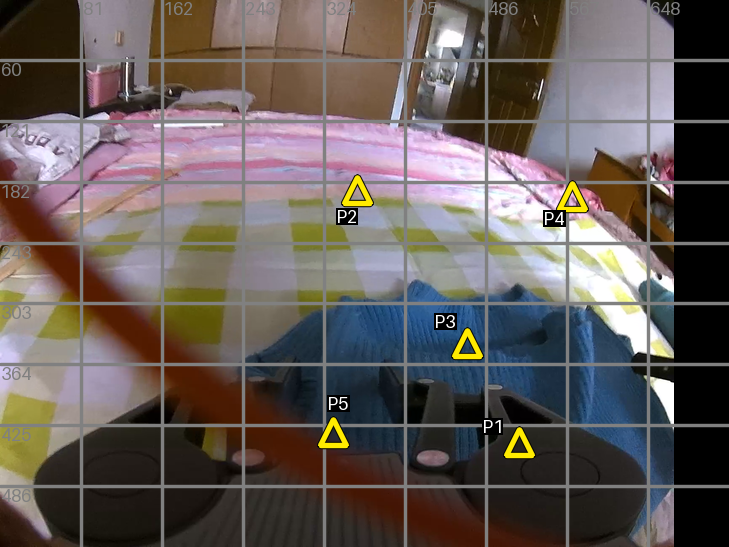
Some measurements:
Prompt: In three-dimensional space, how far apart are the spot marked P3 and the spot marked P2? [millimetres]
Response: ~304 millimetres

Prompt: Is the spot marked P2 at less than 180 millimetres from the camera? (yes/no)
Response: no

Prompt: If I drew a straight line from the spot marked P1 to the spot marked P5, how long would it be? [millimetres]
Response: ~97 millimetres

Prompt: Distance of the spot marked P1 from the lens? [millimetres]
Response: ~58 millimetres

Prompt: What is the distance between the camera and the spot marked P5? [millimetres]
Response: ~139 millimetres

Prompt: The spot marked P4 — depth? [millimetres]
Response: ~793 millimetres

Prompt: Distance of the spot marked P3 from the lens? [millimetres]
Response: ~219 millimetres

